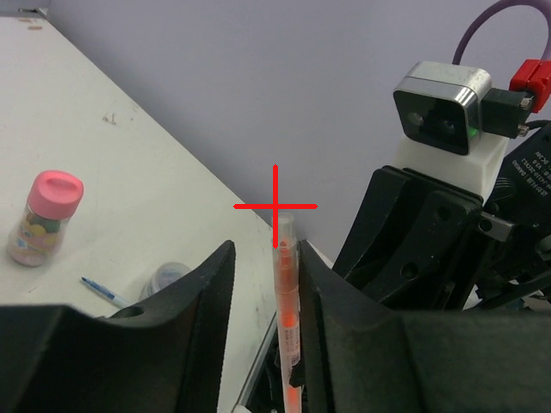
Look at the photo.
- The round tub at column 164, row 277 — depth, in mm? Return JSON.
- {"result_mm": 424}
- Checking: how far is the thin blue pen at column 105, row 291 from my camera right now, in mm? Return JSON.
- {"result_mm": 410}
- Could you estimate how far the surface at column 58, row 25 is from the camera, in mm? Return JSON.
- {"result_mm": 705}
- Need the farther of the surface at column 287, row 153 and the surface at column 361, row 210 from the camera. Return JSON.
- {"result": "surface at column 287, row 153"}
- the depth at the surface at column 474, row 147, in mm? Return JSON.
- {"result_mm": 175}
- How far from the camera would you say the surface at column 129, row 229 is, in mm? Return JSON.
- {"result_mm": 491}
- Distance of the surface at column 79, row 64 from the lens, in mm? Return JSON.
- {"result_mm": 642}
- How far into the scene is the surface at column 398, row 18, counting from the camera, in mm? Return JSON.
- {"result_mm": 536}
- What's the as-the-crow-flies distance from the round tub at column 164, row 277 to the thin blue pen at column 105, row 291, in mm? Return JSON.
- {"result_mm": 71}
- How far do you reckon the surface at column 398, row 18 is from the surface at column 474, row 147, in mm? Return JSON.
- {"result_mm": 463}
